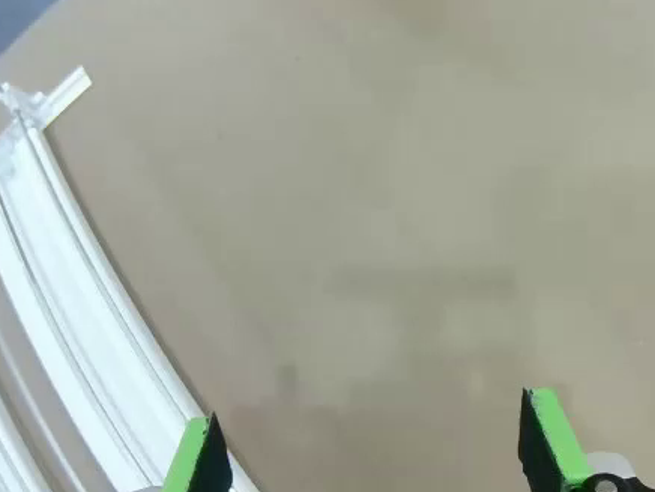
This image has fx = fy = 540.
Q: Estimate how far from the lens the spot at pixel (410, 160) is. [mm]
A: Approximately 252mm.
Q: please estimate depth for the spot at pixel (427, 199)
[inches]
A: Approximately 9.8in.
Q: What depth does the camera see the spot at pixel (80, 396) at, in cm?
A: Approximately 26.3cm.
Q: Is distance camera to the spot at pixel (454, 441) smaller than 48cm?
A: Yes.
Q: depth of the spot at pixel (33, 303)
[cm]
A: Approximately 27.8cm.
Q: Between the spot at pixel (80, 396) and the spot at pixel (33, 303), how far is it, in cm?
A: Approximately 6.1cm.
